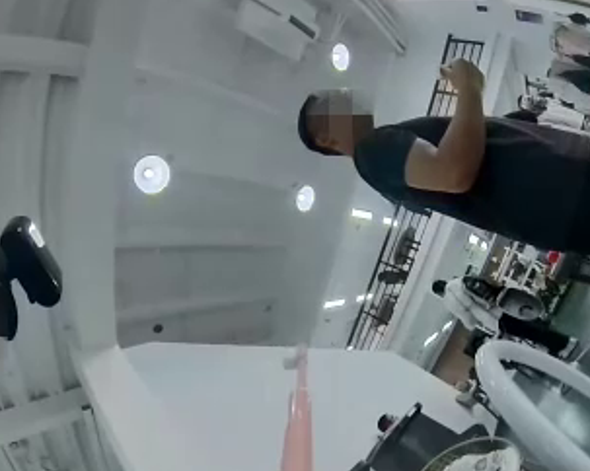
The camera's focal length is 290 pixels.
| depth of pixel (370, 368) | 12.0 ft |
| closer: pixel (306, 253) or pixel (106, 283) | Pixel (106, 283) |
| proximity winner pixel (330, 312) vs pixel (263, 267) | Pixel (263, 267) |
